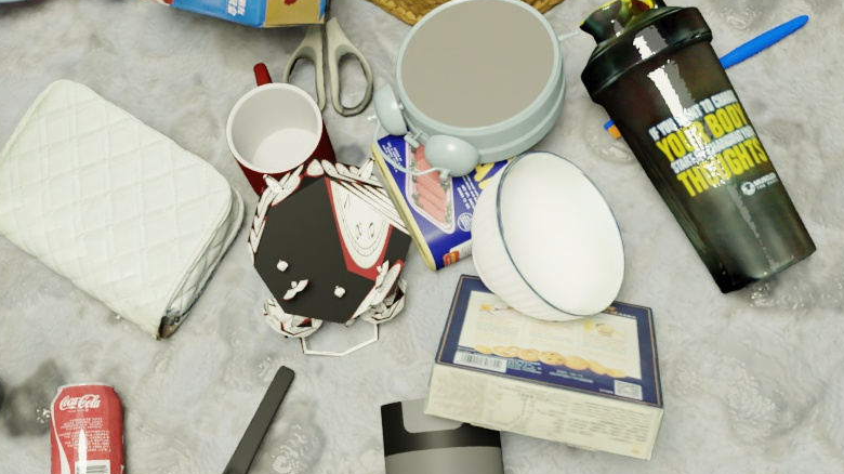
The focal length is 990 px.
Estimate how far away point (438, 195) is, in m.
0.732
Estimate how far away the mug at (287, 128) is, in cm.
77.6
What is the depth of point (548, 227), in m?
0.654
